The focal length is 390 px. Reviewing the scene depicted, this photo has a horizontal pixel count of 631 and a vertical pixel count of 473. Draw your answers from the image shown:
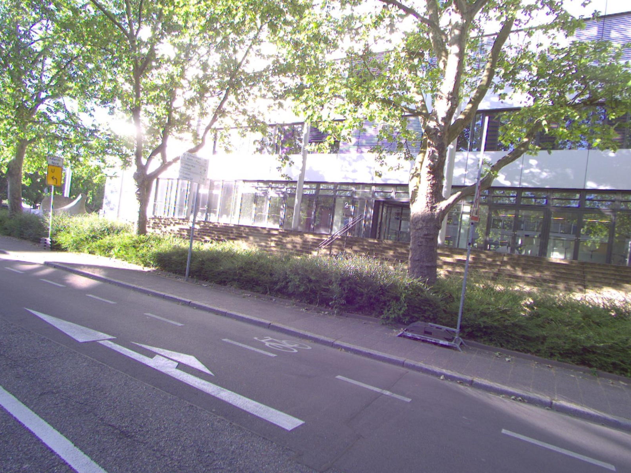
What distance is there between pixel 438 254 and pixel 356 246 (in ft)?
29.0

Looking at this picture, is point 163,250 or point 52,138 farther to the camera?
point 52,138

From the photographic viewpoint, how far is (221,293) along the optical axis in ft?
33.0

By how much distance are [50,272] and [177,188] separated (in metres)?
22.0

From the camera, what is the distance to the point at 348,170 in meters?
23.5

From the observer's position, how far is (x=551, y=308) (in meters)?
7.93

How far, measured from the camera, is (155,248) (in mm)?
12887

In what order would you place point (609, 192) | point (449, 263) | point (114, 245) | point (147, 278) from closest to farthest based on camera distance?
point (147, 278) < point (114, 245) < point (449, 263) < point (609, 192)

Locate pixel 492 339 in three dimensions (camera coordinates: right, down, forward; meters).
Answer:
(3.37, 1.90, 7.48)

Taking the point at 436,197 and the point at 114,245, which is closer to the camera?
the point at 436,197

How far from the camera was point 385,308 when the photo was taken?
8.48 metres

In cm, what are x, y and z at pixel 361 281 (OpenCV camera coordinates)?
(104, 97, 879)

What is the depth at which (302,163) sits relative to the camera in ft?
67.3

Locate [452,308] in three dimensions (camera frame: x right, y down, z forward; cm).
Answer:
(276, 140, 791)

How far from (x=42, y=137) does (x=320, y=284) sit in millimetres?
18297

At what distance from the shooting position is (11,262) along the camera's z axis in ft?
36.6

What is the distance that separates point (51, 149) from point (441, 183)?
22086mm

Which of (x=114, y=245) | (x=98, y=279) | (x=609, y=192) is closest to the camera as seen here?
(x=98, y=279)

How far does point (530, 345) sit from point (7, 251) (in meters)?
16.0

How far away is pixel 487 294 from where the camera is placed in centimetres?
839

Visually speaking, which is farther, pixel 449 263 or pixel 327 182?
pixel 327 182

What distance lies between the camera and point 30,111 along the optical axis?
19.0 metres

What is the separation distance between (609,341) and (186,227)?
67.6 ft
